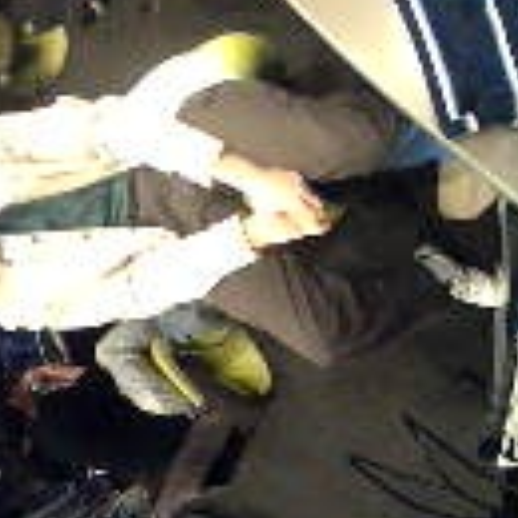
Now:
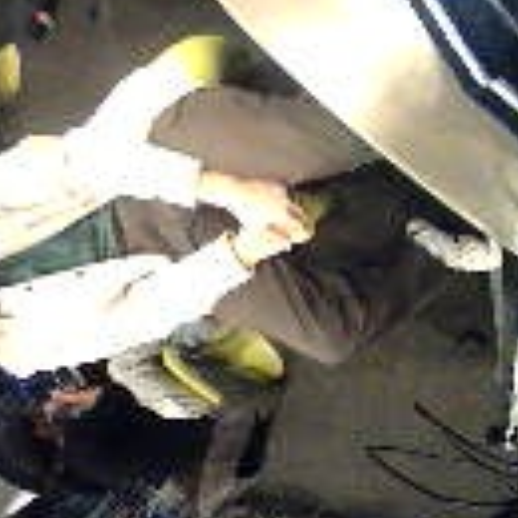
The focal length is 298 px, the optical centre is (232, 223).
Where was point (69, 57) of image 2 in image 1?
[114, 46]
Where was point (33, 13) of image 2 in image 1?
[86, 1]
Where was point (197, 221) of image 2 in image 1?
[211, 201]
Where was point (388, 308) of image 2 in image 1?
[389, 318]
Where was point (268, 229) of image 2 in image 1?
[280, 216]
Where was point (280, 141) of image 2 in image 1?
[306, 136]
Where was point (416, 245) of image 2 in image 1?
[424, 268]
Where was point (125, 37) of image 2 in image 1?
[171, 34]
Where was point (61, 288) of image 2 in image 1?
[65, 246]
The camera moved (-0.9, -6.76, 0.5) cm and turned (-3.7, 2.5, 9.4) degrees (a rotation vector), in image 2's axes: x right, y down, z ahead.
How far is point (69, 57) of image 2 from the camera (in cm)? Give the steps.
Same point in image 1: (114, 46)
Lens distortion: too large to triangulate
Estimated depth ~ 148.3 cm
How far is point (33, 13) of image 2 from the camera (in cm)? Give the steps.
Same point in image 1: (86, 1)
Lens distortion: too large to triangulate
Estimated depth ~ 131.4 cm
